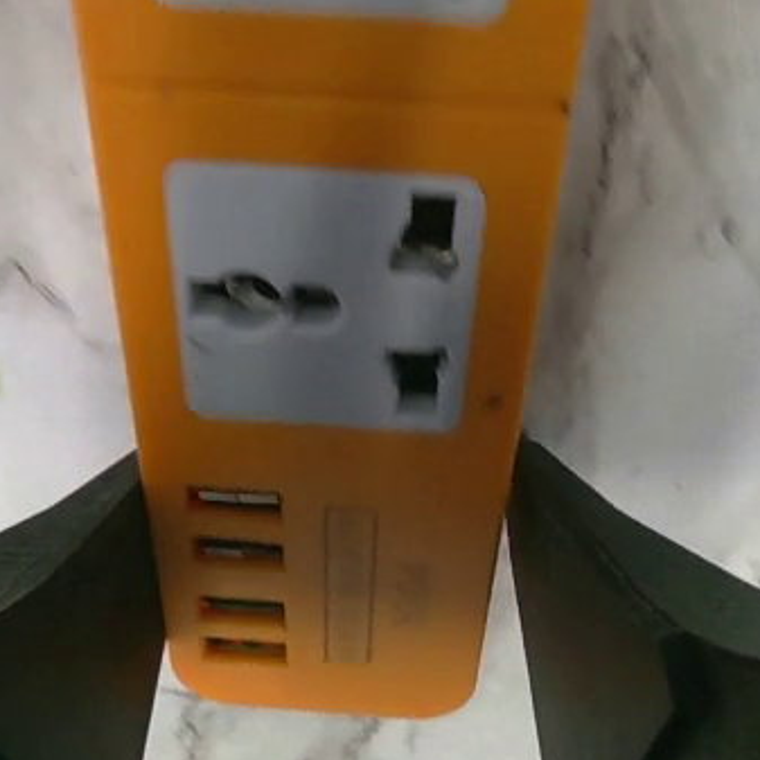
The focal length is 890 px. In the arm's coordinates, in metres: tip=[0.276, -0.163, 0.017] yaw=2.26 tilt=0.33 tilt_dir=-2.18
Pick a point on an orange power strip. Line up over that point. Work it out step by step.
Orange power strip: at (330, 21)
Where the gripper would land: (346, 461)
Error right in the picture ≈ 0.005 m
Error up in the picture ≈ 0.078 m
Picture right, in the arm's axes = (cos(yaw), sin(yaw)) = (cos(2.26), sin(2.26)) = (-0.636, 0.772)
Picture up, in the arm's axes = (-sin(yaw), cos(yaw)) = (-0.772, -0.636)
Move = error right * picture right + error up * picture up = 0.005 * (-0.636, 0.772) + 0.078 * (-0.772, -0.636) = (-0.063, -0.046) m
Target = tip + move = (0.276, -0.163) + (-0.063, -0.046) = (0.213, -0.209) m
Length of the move = sqrt((-0.063)^2 + (-0.046)^2) = 0.078 m
Lined up before moving (within 0.02 m)? 0.078 >= 0.02, so no
